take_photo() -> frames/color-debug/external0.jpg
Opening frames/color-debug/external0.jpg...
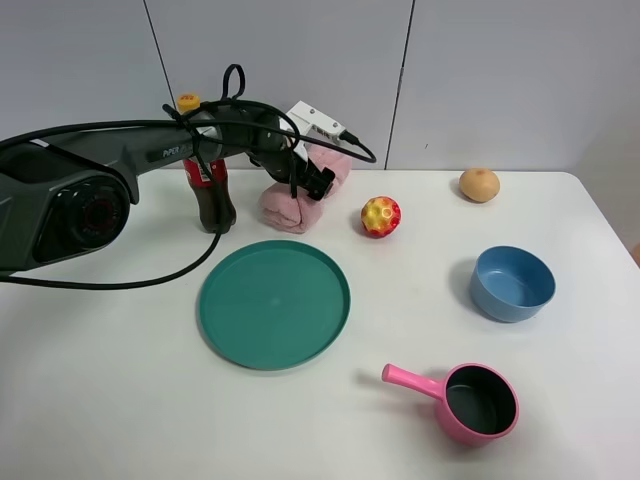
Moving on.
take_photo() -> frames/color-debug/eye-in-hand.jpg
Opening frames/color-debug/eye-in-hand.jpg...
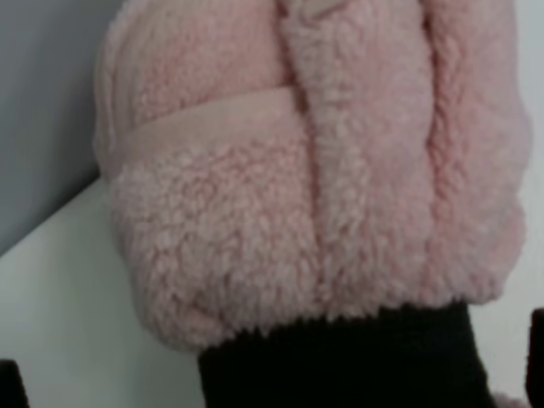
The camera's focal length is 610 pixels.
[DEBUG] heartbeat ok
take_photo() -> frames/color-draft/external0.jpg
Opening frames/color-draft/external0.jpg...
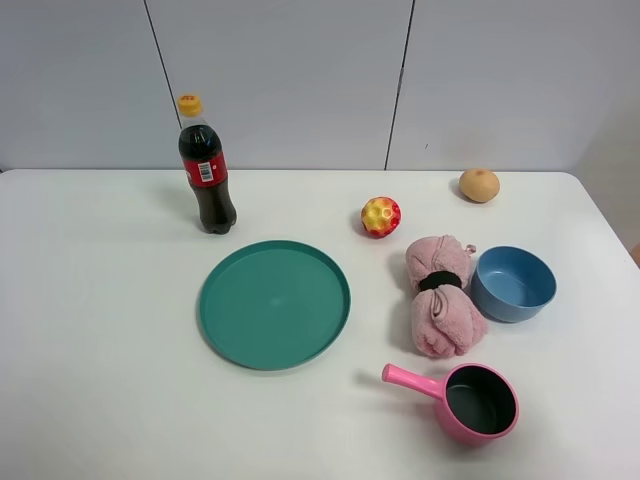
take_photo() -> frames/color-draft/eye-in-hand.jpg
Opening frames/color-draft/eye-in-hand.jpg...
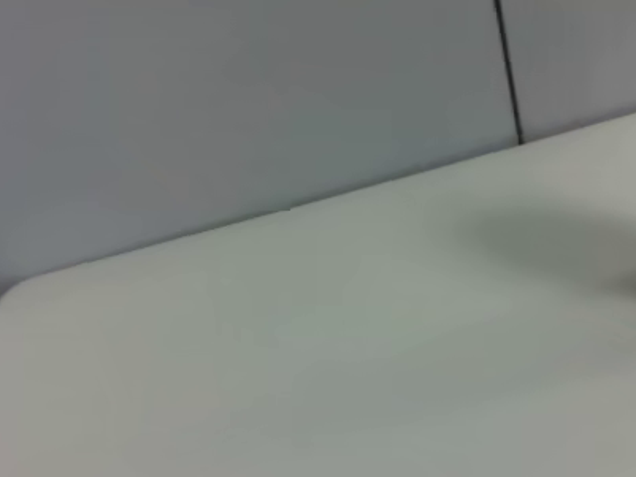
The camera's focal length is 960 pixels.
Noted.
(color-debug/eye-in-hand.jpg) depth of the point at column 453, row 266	0.105m
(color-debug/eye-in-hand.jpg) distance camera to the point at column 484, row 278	0.110m
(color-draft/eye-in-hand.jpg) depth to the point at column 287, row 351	0.603m
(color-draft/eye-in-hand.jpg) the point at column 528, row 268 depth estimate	0.595m
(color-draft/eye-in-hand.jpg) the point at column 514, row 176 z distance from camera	0.657m
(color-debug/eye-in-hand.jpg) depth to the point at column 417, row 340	0.102m
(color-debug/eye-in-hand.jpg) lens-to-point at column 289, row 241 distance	0.101m
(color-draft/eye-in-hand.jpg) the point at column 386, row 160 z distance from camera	0.682m
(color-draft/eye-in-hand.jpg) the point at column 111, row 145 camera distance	0.659m
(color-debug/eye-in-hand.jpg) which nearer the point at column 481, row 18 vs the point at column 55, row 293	the point at column 481, row 18
